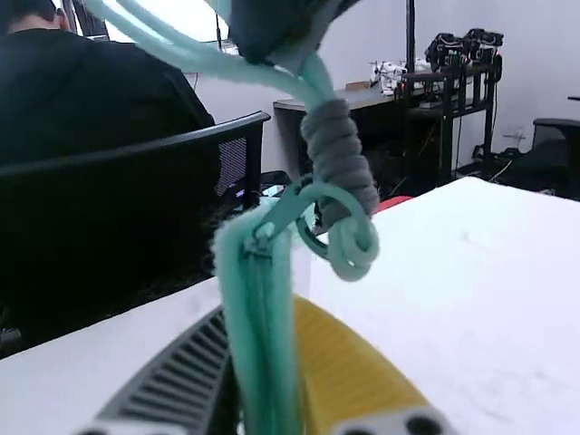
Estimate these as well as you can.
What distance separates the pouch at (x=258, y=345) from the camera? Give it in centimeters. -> around 9.8 centimeters
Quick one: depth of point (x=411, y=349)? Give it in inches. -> around 14.8 inches
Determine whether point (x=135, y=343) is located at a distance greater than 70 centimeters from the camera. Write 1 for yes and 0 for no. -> 0
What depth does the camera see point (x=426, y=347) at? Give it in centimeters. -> around 37.5 centimeters
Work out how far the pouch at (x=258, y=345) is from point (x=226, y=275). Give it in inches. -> around 0.7 inches
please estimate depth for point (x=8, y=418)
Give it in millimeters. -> around 391 millimeters
